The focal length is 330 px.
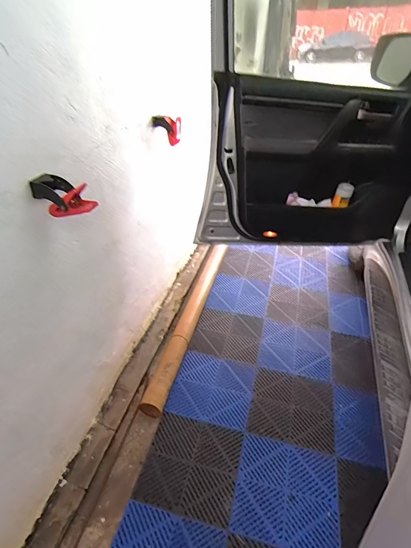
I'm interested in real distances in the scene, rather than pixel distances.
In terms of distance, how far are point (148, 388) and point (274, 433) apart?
2.074 feet

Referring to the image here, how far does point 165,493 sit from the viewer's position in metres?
1.277

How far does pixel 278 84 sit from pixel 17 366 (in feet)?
4.699

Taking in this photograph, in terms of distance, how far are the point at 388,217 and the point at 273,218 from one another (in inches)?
26.80

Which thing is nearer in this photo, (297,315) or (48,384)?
(48,384)

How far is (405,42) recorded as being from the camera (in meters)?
1.419

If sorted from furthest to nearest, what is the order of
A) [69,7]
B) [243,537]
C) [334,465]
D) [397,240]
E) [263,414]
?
1. [397,240]
2. [263,414]
3. [334,465]
4. [243,537]
5. [69,7]

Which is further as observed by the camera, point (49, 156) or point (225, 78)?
point (225, 78)

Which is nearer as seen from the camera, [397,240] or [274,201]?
[274,201]

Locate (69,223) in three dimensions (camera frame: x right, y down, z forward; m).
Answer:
(-0.481, -0.177, 1.163)

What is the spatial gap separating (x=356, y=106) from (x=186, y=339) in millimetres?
1337

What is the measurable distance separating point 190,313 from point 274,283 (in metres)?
0.682

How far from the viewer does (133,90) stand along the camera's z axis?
1412mm

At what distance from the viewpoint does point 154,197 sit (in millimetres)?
2064

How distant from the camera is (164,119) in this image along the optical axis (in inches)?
64.66

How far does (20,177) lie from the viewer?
1025 millimetres

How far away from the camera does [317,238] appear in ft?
5.743

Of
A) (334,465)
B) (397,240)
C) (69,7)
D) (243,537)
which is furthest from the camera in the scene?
(397,240)

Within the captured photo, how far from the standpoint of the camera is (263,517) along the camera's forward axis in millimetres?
1226

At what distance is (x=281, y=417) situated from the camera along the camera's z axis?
155.6cm

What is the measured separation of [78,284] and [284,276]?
5.105 feet

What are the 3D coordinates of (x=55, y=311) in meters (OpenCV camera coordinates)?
(-0.576, 0.145, 1.247)

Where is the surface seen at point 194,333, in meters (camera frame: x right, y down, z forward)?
(-0.068, 0.361, 1.984)
